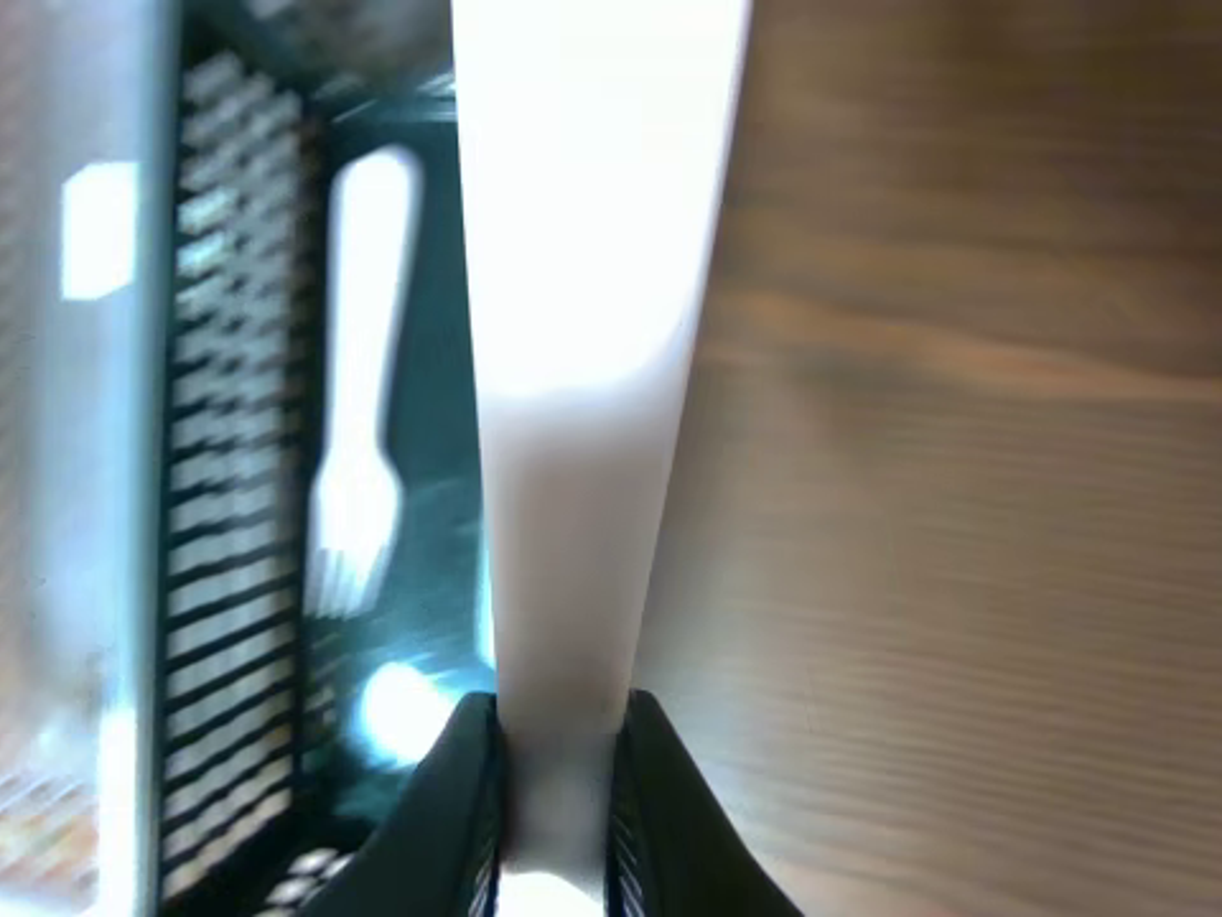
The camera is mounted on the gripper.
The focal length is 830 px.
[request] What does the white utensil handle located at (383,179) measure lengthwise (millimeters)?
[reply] Roughly 101 mm.
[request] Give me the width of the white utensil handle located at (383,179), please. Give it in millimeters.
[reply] I'd estimate 25 mm.
